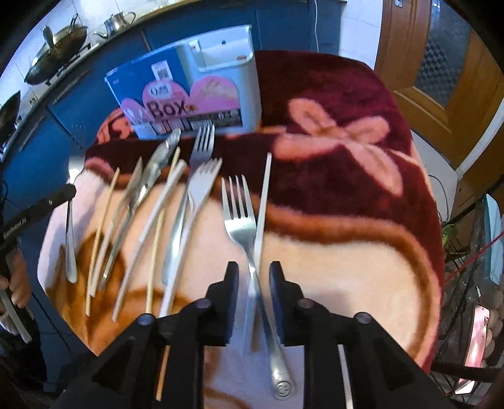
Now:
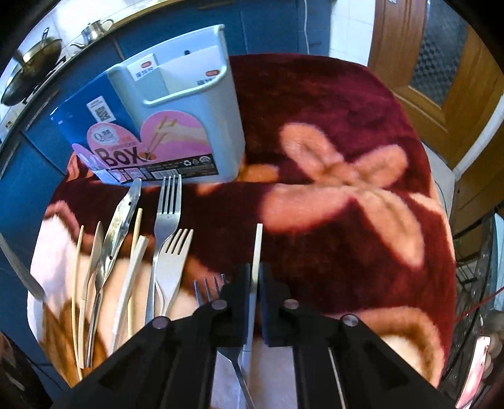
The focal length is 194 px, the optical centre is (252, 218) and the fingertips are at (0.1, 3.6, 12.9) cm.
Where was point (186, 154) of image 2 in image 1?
[221, 107]
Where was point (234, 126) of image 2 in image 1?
[256, 94]
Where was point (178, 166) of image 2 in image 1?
[213, 118]
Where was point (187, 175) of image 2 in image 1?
[219, 125]
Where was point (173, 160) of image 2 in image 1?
[210, 112]
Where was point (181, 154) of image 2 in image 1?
[217, 108]
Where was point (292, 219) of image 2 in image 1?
[296, 152]
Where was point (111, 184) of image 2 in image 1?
[148, 139]
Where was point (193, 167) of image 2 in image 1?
[224, 120]
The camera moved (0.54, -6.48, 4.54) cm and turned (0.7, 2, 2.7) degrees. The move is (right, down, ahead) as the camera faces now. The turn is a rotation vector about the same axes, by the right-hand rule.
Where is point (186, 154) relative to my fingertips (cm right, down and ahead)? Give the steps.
In image 1: (221, 107)
Lens distortion: too large to triangulate
Depth by eye: about 13.4 cm
Right of the camera: about -5.0 cm
Down from the camera: about -4.8 cm
Offset = (right, down, depth) - fingertips = (-5.0, -4.8, 13.4) - (0.1, 3.6, 12.9) = (-5.1, -8.4, 0.5) cm
Would closing now pinch that exact spot? no
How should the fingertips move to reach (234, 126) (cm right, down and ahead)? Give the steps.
In image 1: (256, 94)
Lens distortion: too large to triangulate
Depth by eye: about 14.5 cm
Right of the camera: about -1.5 cm
Down from the camera: about -7.5 cm
Offset = (right, down, depth) - fingertips = (-1.5, -7.5, 14.5) - (0.1, 3.6, 12.9) = (-1.6, -11.1, 1.6) cm
Would closing now pinch that exact spot? no
